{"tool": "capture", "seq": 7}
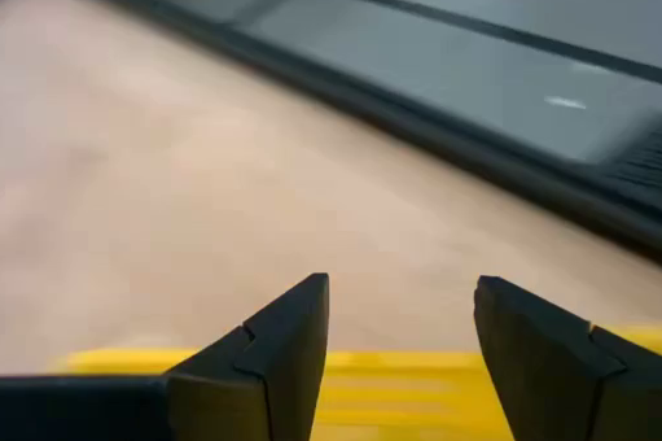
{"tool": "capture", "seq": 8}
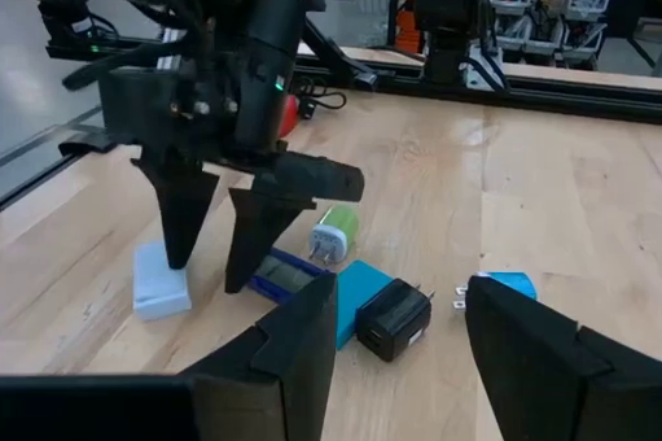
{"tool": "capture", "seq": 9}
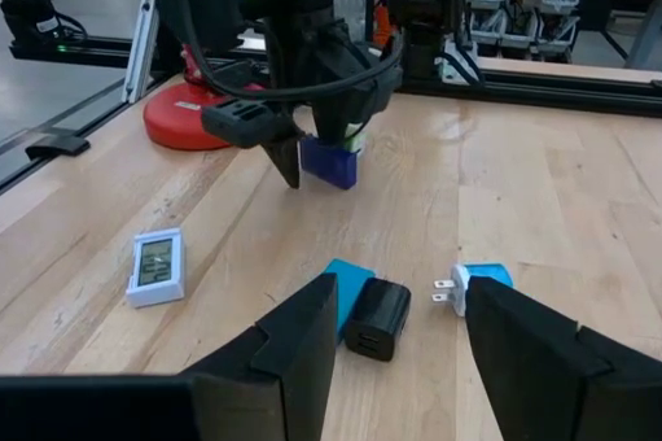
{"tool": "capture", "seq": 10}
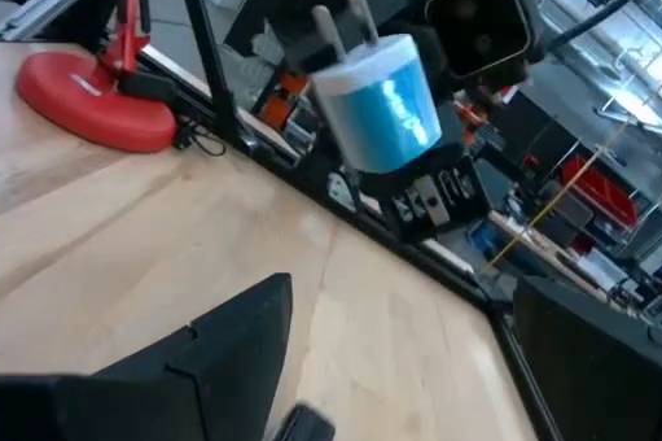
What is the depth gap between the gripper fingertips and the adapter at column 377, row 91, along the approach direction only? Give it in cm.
~3.1 centimeters
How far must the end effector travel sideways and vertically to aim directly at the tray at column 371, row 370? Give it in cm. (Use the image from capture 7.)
left by 0.7 centimeters, then down by 3.4 centimeters
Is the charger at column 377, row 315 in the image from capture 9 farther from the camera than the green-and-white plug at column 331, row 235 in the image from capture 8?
no
